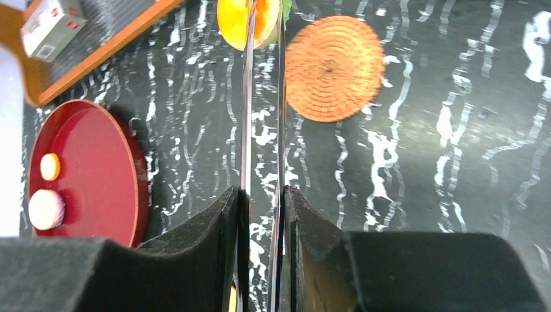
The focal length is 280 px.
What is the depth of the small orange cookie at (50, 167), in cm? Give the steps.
True size ≈ 4.9 cm
Edges: (50, 153), (50, 181)
Size in pixels = 181 − 153 = 28 px
Depth = focal length × true size ÷ size in pixels = 280 × 4.9 ÷ 28 = 49.0 cm
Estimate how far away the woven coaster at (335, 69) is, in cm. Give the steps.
True size ≈ 10.1 cm
Edges: (286, 69), (384, 69)
Size in pixels = 384 − 286 = 98 px
Depth = focal length × true size ÷ size in pixels = 280 × 10.1 ÷ 98 = 28.9 cm
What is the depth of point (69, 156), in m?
0.496
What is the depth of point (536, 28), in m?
0.217
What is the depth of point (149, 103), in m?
0.408
